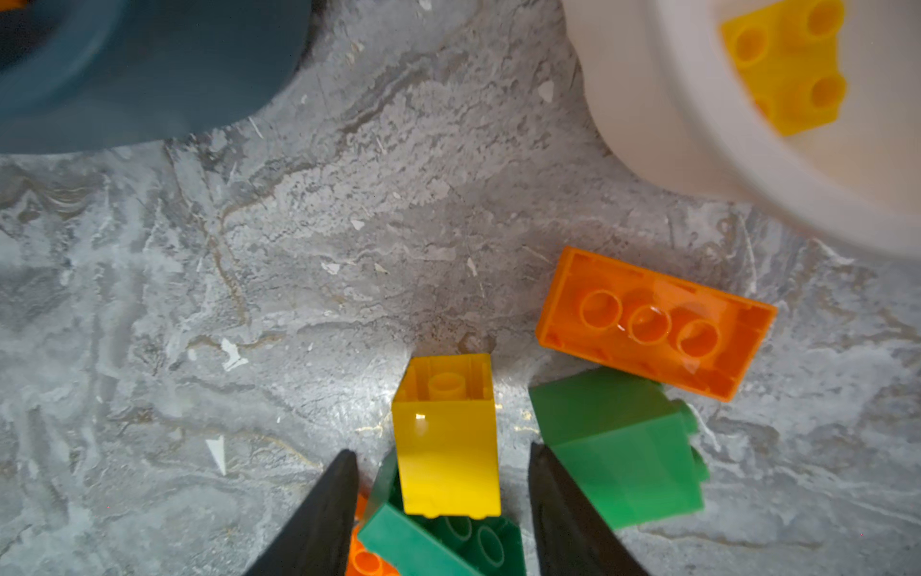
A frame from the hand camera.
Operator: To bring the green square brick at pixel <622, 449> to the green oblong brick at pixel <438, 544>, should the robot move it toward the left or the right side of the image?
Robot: left
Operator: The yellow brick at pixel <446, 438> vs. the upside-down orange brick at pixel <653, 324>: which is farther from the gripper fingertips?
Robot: the upside-down orange brick
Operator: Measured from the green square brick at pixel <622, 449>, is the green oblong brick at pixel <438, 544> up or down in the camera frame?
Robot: down
